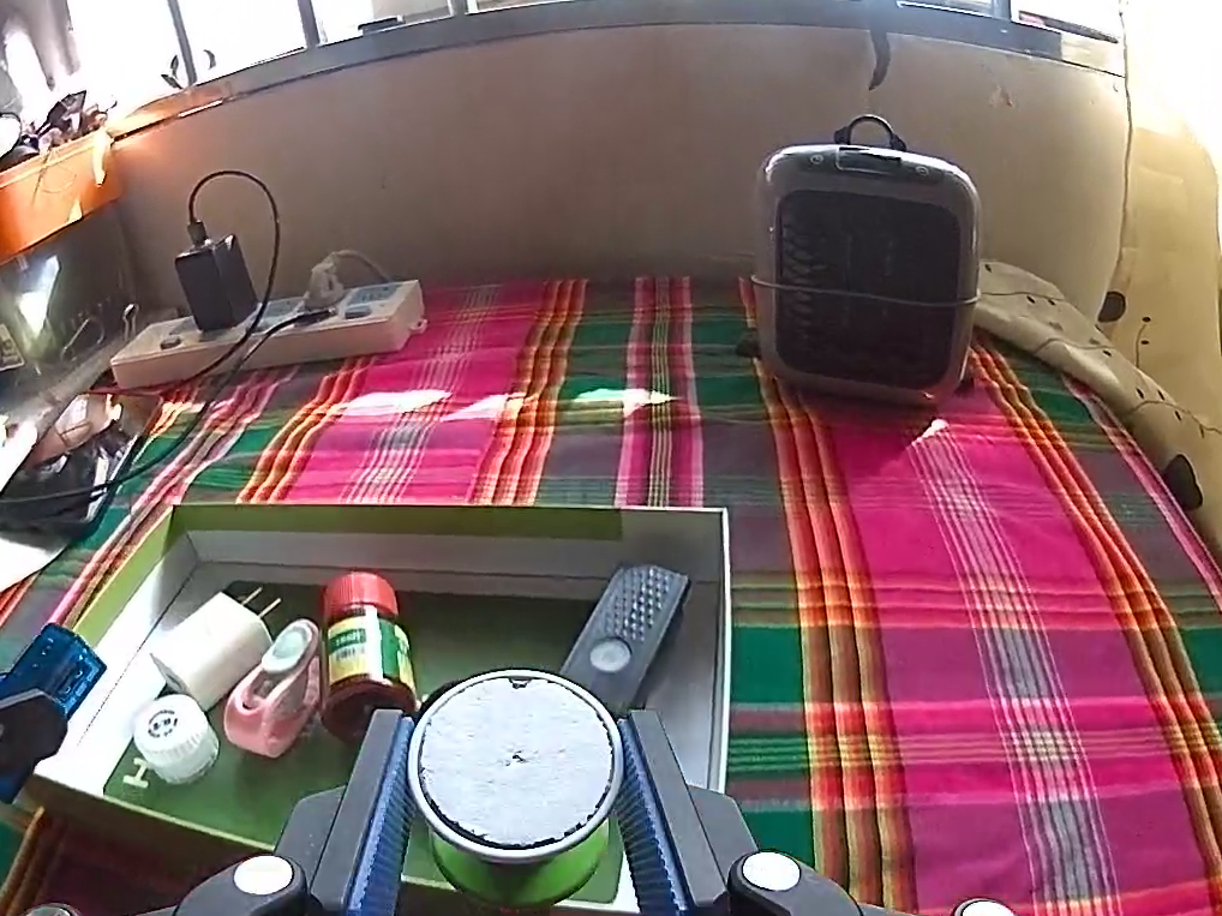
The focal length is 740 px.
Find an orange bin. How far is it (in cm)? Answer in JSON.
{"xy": [15, 210], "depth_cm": 48.6}
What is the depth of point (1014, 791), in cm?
18.3
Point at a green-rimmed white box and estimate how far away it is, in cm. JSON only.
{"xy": [495, 584], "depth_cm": 28.8}
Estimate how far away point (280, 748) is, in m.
0.238
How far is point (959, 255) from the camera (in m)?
0.285
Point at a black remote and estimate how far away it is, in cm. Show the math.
Pixel: (628, 628)
Opposite edges: (591, 616), (659, 650)
Size in the image = sqrt((659 - 591)^2 + (650 - 616)^2) = 76 px
Physical size ≈ 2.5 cm
Distance = focal length * physical size / size in the image = 740 * 2.5 / 76 = 24.3 cm
